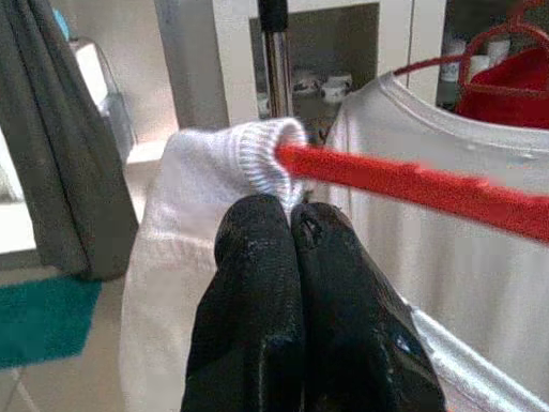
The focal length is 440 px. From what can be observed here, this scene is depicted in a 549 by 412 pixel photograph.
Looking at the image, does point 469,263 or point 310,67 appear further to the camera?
point 310,67

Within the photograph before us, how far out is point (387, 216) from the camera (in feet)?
1.66

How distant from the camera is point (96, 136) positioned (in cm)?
105.7

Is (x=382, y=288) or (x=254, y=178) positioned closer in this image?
(x=382, y=288)

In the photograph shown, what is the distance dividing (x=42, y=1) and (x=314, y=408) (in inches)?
43.19

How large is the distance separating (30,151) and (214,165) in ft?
3.56

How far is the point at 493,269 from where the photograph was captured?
1.486 feet

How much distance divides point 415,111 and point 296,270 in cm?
39.3

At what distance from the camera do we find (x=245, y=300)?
0.06 metres

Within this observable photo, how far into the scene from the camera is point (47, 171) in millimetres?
1059

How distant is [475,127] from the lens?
0.40 meters

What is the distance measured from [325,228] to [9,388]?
123.2cm

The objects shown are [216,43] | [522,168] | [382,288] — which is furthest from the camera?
[216,43]

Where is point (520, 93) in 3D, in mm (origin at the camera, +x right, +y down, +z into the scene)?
(221, -101, 394)

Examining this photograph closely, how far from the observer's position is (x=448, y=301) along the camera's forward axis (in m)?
0.50

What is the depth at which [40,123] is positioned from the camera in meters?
1.01

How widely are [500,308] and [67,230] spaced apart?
105.0 cm

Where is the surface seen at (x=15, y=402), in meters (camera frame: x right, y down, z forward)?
(-0.602, 0.458, 0.994)

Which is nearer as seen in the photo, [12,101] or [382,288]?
[382,288]

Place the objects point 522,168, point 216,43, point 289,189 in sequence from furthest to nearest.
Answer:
point 216,43
point 522,168
point 289,189

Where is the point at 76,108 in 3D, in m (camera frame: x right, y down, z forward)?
(-0.478, -0.235, 1.010)

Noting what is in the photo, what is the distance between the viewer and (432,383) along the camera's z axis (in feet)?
0.21

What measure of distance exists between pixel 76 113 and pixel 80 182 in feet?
0.58
